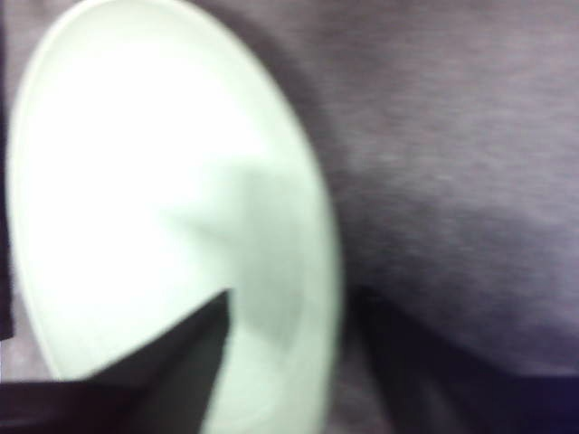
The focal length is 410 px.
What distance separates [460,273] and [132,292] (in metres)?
0.154

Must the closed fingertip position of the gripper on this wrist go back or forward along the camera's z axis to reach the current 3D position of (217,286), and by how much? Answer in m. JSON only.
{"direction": "forward", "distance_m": 0.035}

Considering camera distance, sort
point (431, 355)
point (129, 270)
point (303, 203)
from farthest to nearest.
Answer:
point (129, 270), point (303, 203), point (431, 355)

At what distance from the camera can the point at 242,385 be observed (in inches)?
6.68

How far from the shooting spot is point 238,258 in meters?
0.158

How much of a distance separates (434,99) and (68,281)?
0.682ft

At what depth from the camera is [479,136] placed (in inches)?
4.30

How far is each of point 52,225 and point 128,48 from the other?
11.2 centimetres

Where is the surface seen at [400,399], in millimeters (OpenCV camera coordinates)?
(25, 44, 100)

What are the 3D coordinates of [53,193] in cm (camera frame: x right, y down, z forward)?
(-12.7, -1.2, 21.6)

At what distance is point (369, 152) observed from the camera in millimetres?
128

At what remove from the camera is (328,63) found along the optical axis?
13.2 cm

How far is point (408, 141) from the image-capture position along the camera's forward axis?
121mm

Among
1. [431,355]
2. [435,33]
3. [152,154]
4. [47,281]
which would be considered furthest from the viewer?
[47,281]

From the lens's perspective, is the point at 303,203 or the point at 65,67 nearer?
the point at 303,203

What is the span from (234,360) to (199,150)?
0.086 metres

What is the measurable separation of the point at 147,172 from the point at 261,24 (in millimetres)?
80

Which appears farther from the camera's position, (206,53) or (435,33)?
(206,53)

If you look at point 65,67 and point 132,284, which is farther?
point 132,284

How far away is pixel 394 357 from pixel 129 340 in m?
0.155

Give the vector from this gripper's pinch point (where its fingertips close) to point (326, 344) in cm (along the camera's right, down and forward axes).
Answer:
(1.0, 1.5, 0.1)

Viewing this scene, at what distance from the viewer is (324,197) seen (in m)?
0.136

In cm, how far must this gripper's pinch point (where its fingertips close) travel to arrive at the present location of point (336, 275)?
1.6

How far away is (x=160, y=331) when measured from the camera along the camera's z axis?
19.3cm

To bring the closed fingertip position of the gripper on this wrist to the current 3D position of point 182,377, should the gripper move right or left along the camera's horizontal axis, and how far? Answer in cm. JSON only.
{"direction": "left", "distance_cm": 2.5}

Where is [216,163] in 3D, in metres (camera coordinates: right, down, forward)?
(-0.030, -0.021, 0.156)

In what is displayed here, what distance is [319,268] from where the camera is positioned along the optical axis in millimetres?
134
